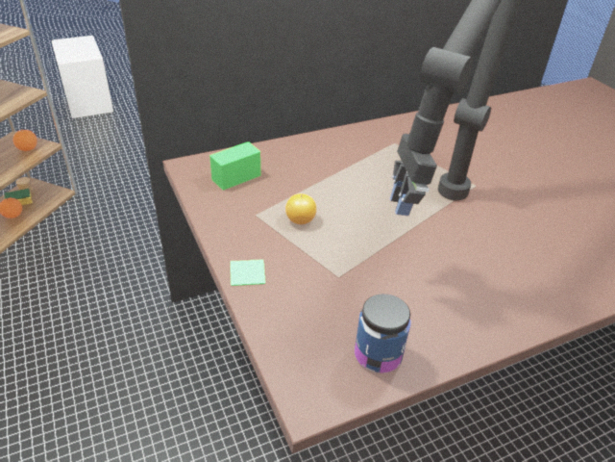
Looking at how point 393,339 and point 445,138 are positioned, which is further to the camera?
point 445,138

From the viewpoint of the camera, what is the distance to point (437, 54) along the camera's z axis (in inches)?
30.77

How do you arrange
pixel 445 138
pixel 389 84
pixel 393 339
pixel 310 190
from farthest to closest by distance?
pixel 389 84
pixel 445 138
pixel 310 190
pixel 393 339

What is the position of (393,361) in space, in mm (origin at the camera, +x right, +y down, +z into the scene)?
(130, 197, 840)

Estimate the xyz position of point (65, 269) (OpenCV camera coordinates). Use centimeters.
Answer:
(-85.3, 13.4, 195.8)

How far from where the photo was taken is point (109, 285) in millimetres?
1905

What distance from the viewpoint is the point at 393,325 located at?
79.6cm

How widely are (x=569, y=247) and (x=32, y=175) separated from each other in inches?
84.49

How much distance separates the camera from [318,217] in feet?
3.771

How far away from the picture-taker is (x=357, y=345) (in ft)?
2.798

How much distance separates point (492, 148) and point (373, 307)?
2.450 ft

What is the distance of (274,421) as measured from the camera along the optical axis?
1535 mm

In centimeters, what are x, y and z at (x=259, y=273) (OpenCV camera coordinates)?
(-8.7, 7.8, 101.2)

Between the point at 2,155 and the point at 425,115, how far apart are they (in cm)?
181.9

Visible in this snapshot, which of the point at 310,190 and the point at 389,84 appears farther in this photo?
the point at 389,84

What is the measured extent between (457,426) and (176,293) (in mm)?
962

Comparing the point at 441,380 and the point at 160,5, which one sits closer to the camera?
the point at 441,380

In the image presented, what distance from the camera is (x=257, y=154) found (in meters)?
1.215

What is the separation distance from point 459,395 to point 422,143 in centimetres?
103.1

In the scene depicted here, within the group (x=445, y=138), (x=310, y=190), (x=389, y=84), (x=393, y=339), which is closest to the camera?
(x=393, y=339)

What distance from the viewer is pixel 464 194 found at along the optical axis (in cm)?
120.2

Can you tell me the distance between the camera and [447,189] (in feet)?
3.930

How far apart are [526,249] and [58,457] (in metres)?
1.252
